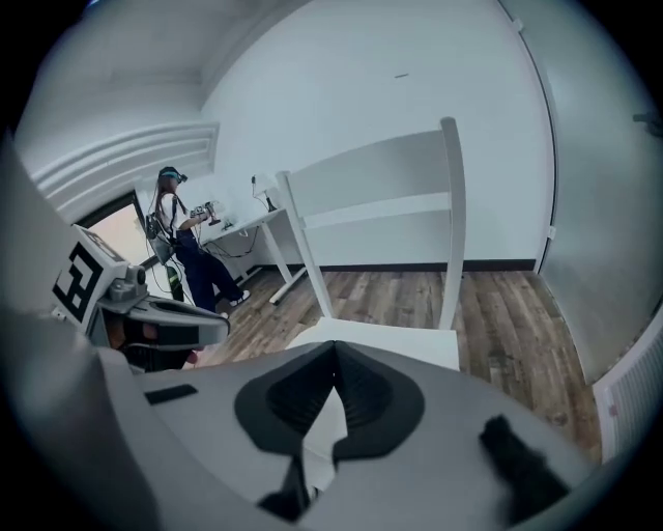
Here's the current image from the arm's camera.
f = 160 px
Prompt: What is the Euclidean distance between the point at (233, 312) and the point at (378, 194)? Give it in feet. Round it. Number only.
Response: 6

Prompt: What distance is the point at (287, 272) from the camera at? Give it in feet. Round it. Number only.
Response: 5

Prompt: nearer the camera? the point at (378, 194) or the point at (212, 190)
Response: point at (378, 194)

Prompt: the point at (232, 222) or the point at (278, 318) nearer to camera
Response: point at (278, 318)

